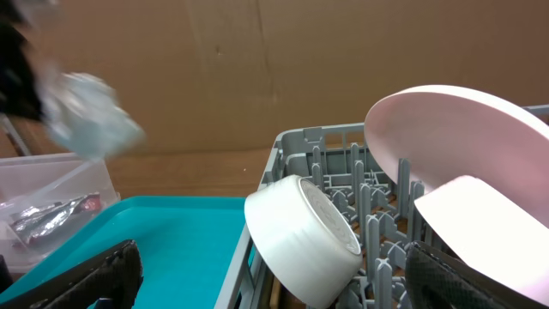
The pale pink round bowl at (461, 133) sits 224 millimeters from the gripper's fingertips.
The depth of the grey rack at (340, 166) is 447 millimeters.
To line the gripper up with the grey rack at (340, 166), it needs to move 107 millimeters to the right.
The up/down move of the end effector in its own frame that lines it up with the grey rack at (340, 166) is 134 millimeters down.
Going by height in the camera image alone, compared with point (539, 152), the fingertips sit lower.
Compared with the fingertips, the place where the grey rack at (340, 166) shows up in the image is higher.
